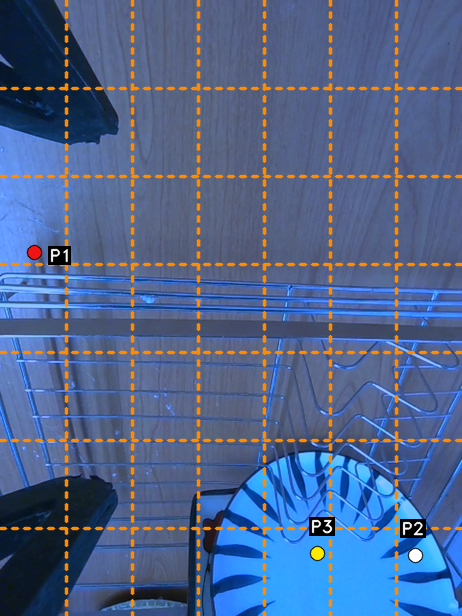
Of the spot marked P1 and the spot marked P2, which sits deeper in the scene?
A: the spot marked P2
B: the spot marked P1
A
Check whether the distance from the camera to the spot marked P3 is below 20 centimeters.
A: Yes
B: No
B
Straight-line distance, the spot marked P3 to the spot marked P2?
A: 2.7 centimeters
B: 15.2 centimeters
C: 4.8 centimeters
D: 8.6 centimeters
D
